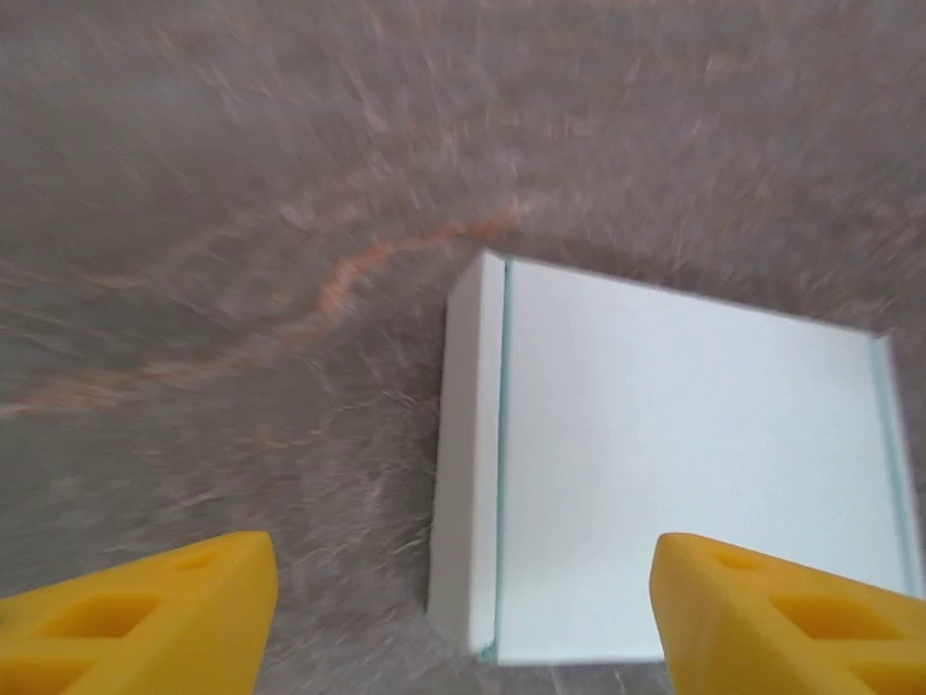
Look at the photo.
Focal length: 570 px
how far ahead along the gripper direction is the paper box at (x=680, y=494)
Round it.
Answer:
6 centimetres
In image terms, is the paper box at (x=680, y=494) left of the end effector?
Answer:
No
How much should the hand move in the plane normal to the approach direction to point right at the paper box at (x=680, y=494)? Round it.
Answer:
Right: 6 centimetres, down: 3 centimetres
